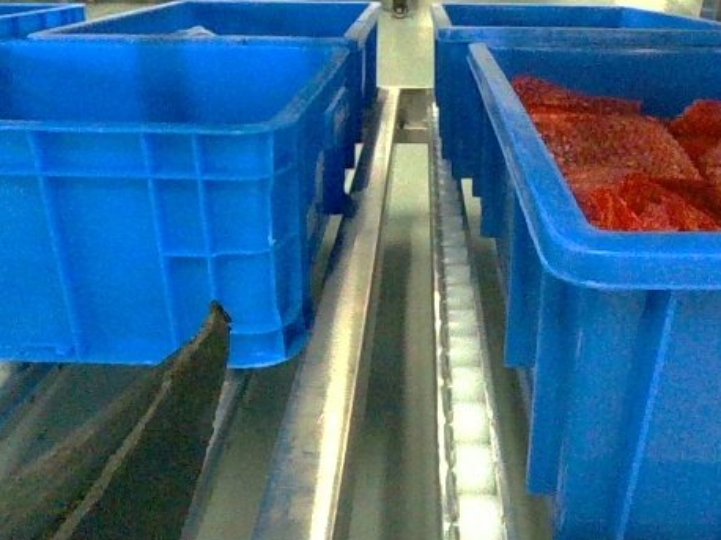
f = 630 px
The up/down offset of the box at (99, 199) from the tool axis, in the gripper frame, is 101 millimeters down.
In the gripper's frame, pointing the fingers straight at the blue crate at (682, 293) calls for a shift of 85 millimeters to the right and 66 millimeters down.
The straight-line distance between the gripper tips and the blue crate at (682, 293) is 148 millimeters.
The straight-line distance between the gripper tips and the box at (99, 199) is 310 millimeters.
